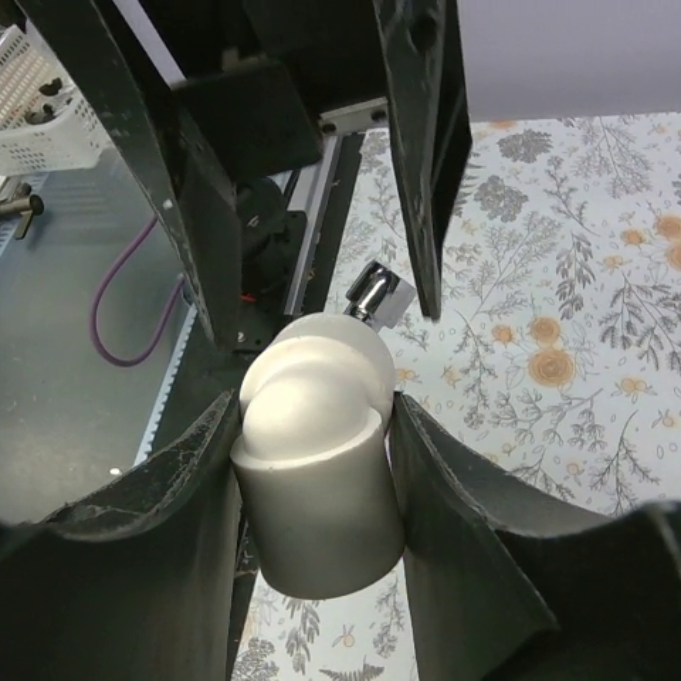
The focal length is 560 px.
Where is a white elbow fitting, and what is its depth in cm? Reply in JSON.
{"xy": [308, 453], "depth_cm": 10.7}
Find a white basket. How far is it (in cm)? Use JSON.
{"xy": [65, 135], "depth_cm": 77.9}
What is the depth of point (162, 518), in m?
0.072
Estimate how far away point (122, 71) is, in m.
0.162
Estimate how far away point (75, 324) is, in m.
0.683
